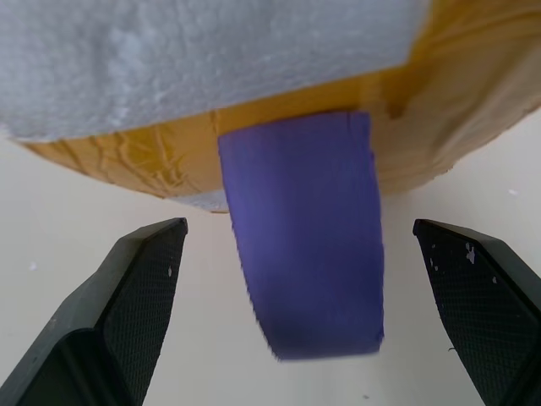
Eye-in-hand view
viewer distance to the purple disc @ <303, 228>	7 cm.
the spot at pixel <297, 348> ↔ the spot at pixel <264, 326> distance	1 cm.
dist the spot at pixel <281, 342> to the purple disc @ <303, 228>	3 cm.
